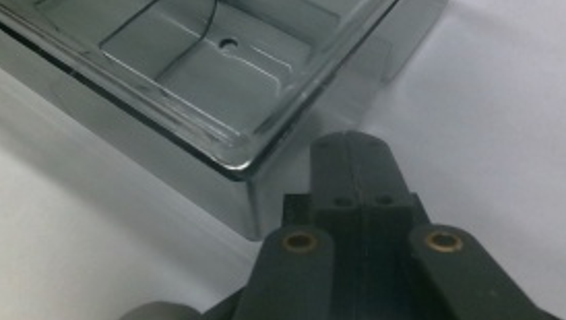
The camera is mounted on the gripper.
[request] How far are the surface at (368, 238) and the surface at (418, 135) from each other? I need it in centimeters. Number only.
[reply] 6.7
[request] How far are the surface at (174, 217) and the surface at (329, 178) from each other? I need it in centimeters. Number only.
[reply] 5.5
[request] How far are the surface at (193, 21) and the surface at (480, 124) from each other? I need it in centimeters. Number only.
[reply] 10.2
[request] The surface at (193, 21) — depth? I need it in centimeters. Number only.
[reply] 15.8
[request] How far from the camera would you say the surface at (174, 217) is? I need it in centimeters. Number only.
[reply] 11.9
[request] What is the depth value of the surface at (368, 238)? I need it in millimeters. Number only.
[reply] 73
